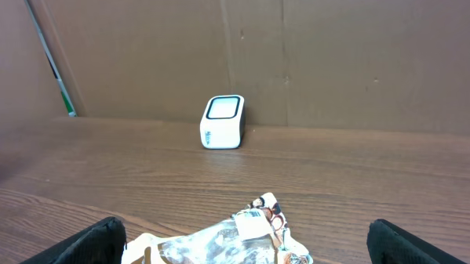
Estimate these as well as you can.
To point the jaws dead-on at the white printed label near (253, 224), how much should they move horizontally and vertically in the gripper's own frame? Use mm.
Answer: right: 5 mm and down: 153 mm
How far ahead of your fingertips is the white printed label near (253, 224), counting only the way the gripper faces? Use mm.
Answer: approximately 166 mm
